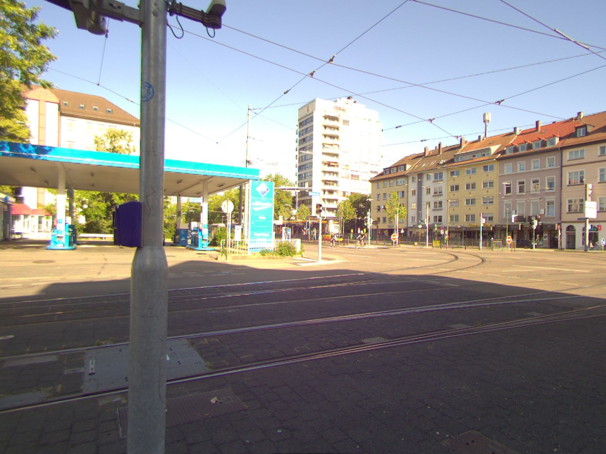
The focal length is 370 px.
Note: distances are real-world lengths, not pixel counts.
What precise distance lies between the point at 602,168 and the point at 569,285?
2075 inches

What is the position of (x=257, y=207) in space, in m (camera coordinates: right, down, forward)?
(-2.39, -0.98, 19.88)

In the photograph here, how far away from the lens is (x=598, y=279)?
37.1 feet

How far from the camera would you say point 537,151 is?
5684cm

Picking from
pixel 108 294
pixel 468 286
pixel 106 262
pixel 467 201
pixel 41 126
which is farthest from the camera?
pixel 467 201

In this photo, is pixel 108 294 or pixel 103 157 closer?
pixel 108 294

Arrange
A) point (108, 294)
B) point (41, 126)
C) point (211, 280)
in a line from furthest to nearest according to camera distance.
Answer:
point (41, 126), point (211, 280), point (108, 294)

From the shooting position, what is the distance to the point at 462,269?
13.3 metres

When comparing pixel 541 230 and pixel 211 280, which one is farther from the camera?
pixel 541 230

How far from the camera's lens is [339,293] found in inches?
320

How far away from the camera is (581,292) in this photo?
27.9 feet

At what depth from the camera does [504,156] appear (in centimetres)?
6154

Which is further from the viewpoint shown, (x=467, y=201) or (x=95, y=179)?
(x=467, y=201)

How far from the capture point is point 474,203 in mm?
66232

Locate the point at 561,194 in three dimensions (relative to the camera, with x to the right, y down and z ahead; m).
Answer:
(37.90, -4.52, 53.64)

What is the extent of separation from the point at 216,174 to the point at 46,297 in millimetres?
17717

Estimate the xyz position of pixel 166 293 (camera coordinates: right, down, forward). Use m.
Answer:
(-2.86, 1.34, 7.87)

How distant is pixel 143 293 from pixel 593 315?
27.9ft

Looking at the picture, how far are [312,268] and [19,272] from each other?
9627 millimetres

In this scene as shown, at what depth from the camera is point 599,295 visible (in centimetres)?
815

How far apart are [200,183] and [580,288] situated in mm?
25199

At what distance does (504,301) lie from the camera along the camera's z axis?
732cm

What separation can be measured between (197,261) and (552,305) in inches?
503
